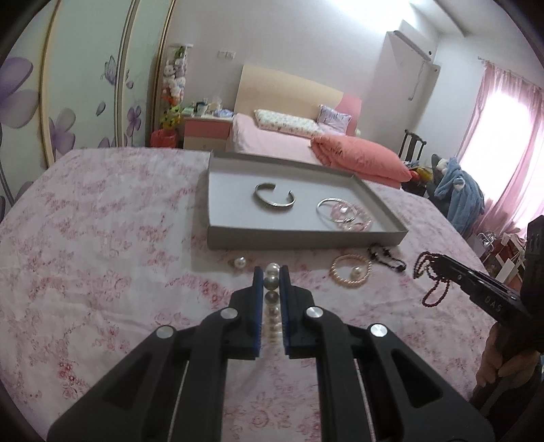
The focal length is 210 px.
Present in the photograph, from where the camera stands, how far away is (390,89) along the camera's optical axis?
207.6 cm

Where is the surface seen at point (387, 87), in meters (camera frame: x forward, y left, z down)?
(2.050, -1.550, -1.799)

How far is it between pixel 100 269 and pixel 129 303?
5.6 centimetres

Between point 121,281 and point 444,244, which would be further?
point 444,244

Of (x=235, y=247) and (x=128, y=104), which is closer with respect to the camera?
(x=235, y=247)

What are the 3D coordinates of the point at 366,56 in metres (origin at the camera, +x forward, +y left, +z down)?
(1.750, -1.167, -2.027)

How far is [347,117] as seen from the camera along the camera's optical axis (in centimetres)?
214.7

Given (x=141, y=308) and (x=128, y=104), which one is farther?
(x=128, y=104)

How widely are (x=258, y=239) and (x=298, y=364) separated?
139mm

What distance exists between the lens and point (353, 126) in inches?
89.55

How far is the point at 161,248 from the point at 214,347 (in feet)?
0.609

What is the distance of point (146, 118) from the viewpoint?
1.610 m

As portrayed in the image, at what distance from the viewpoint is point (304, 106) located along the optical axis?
2.054m

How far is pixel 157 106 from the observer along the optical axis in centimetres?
167.4

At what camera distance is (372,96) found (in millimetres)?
2130

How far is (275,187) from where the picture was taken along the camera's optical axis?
0.370m

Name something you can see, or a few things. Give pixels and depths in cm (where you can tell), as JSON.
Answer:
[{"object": "pink bead bracelet", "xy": [343, 213]}, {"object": "pink floral bedspread", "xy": [102, 238], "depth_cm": 18.9}, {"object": "shallow grey cardboard tray", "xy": [306, 238], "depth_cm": 24.9}, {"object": "loose white pearl", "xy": [240, 262], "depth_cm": 21.9}, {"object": "silver open cuff bangle", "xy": [274, 199]}]

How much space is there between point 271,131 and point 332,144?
632 millimetres
